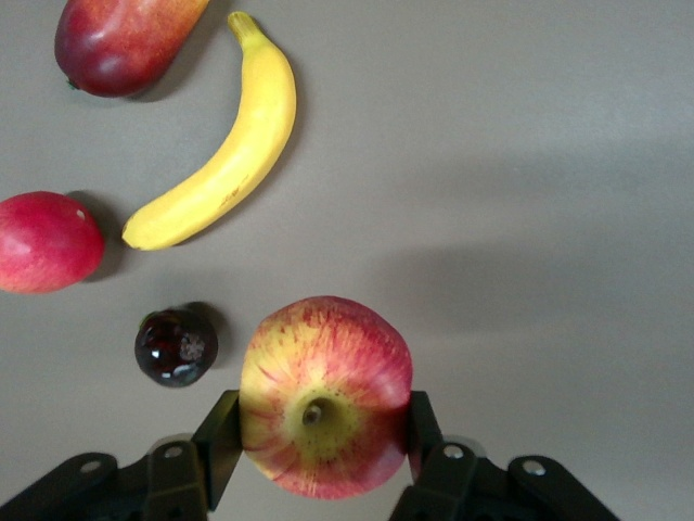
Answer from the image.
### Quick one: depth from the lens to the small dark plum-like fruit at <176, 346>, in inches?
12.2 in

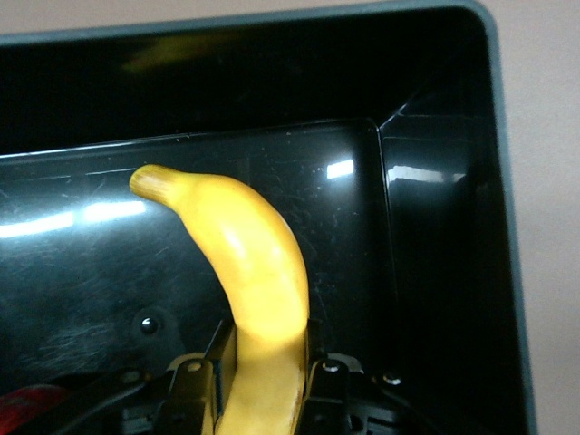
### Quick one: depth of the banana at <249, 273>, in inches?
5.5 in

